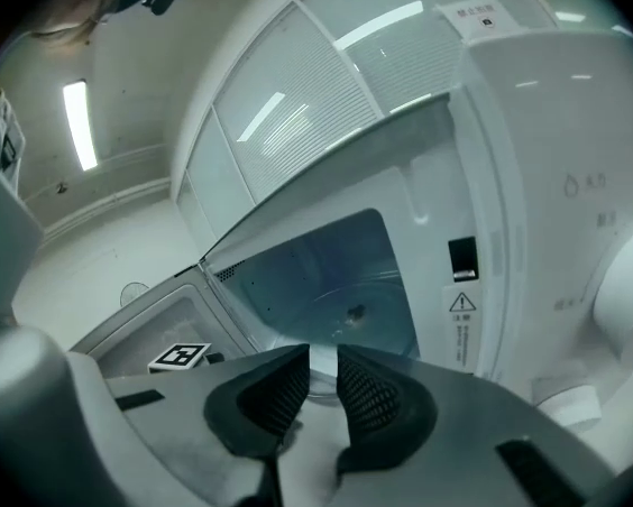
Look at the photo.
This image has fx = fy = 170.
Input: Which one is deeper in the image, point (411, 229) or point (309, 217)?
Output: point (309, 217)
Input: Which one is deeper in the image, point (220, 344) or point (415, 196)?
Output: point (220, 344)
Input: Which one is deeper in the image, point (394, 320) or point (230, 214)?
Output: point (230, 214)
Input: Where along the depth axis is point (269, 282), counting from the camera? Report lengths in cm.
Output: approximately 36.4 centimeters
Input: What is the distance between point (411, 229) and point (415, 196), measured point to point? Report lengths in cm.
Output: approximately 1.5 centimeters
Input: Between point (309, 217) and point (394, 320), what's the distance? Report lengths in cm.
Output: approximately 23.9 centimeters
